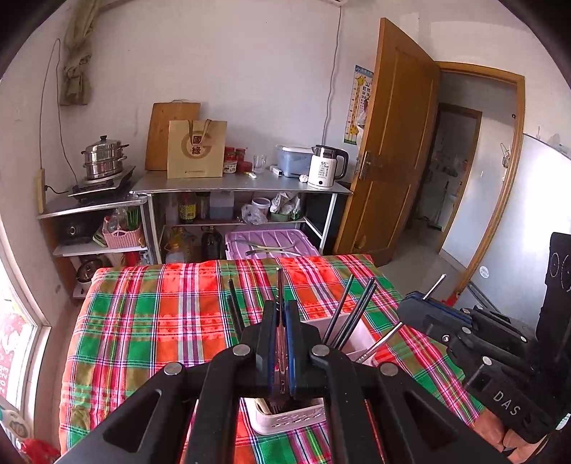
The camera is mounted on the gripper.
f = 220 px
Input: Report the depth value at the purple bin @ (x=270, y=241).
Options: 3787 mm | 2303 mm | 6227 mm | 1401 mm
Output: 1401 mm
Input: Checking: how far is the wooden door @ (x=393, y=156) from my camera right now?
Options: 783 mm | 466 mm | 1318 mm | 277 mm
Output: 1318 mm
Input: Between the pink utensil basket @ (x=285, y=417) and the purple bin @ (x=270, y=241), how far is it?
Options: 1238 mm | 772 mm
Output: 1238 mm
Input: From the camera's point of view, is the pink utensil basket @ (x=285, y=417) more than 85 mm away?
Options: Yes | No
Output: Yes
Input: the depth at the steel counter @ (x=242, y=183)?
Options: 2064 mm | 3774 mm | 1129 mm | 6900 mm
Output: 1129 mm
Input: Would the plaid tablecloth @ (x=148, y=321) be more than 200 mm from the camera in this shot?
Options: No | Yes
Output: Yes
